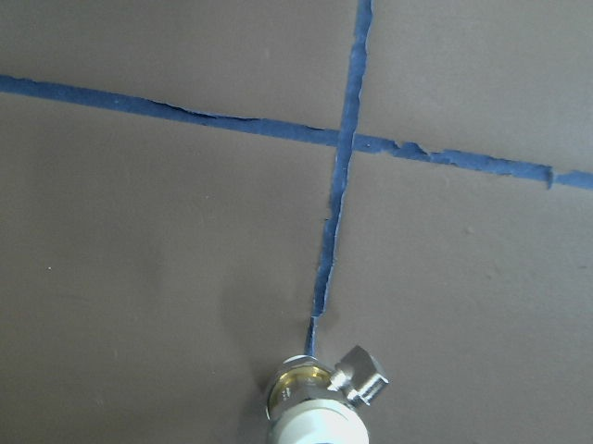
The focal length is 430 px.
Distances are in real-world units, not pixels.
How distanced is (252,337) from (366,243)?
86 mm

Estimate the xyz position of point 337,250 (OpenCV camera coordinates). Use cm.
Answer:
(2.4, 1.5, 25.2)

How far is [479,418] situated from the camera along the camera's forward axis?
25.3 cm

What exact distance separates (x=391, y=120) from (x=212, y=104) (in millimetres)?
106

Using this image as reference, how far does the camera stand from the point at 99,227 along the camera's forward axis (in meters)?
0.247

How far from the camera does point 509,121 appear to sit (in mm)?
259

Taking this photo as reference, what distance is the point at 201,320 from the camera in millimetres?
248

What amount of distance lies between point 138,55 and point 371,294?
19.5 centimetres

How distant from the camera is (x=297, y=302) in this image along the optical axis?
250 millimetres

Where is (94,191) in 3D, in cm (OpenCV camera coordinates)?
(-11.7, -1.9, 24.8)

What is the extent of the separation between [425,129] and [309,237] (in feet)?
0.311

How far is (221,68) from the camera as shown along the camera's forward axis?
0.253 metres

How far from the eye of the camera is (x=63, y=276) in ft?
0.805

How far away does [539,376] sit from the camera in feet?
0.838

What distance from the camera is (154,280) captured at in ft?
0.811

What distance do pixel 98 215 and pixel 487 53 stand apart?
0.818ft

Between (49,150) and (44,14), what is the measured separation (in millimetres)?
80

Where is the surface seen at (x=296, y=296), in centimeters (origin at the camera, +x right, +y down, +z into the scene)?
(-0.1, 4.2, 25.1)
